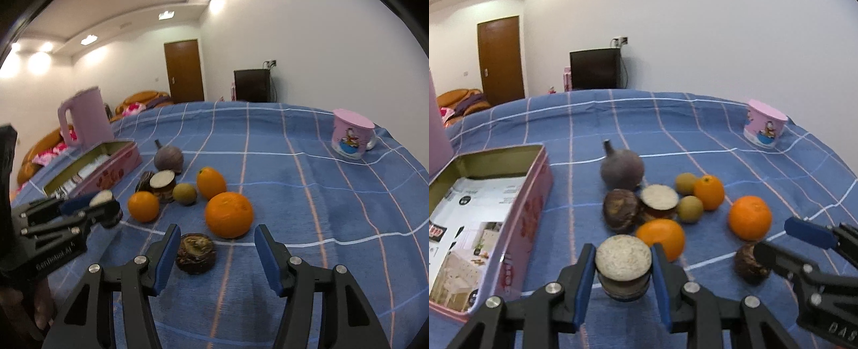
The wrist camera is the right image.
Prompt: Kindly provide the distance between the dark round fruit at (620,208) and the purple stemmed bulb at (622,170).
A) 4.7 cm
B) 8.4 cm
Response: A

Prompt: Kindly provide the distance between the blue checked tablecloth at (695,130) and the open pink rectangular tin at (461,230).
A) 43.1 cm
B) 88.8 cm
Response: A

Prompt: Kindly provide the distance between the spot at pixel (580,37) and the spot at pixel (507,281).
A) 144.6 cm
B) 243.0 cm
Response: B

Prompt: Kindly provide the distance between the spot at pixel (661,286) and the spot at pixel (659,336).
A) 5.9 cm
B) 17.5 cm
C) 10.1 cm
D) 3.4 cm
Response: A

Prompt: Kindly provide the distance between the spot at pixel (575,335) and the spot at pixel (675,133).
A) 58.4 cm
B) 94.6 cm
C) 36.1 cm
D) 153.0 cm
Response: C

